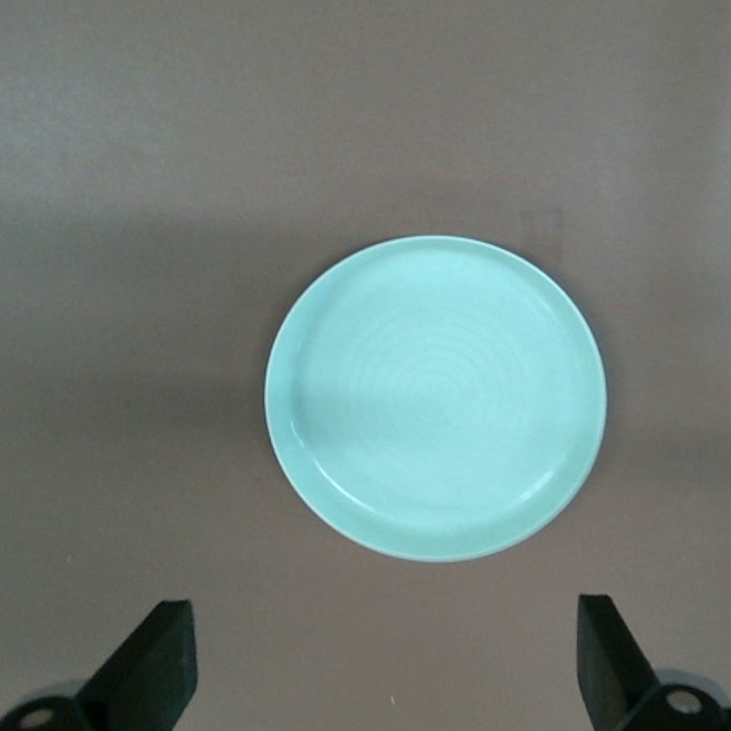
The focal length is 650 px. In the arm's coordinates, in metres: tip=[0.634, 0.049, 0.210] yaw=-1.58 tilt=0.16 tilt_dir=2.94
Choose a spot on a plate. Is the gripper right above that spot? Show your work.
Plate: at (437, 390)
Going straight down, the gripper lands at: (423, 382)
Error right in the picture ≈ 0.008 m
Error up in the picture ≈ -0.005 m
Picture right, in the arm's axes = (cos(yaw), sin(yaw)) = (cos(-1.58), sin(-1.58)) = (-0.009, -1.000)
Picture up, in the arm's axes = (-sin(yaw), cos(yaw)) = (1.000, -0.009)
Move = error right × picture right + error up × picture up = 0.008 × (-0.009, -1.000) + (-0.005) × (1.000, -0.009) = (-0.005, -0.008) m
Goal = tip + move = (0.634, 0.049) + (-0.005, -0.008) = (0.629, 0.041) m
Length of the move = √((-0.005)² + (-0.008)²) = 0.009 m
Lined up (within 0.02 m)? 0.009 < 0.02, so yes
